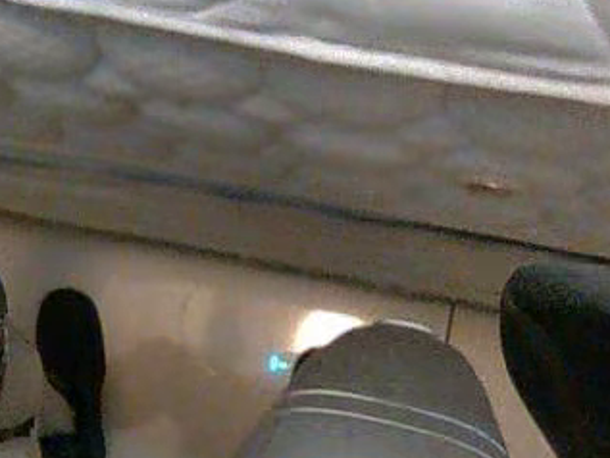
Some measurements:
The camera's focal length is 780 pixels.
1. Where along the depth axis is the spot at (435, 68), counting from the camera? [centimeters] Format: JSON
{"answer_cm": 25.8}
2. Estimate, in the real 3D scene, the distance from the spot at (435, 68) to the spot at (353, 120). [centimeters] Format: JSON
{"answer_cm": 6.4}
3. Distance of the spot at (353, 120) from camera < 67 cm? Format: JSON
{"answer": true}
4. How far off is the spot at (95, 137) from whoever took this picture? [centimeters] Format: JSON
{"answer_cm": 42.1}
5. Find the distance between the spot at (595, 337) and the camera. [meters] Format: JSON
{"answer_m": 0.086}
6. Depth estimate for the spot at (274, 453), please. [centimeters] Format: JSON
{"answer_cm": 19.1}
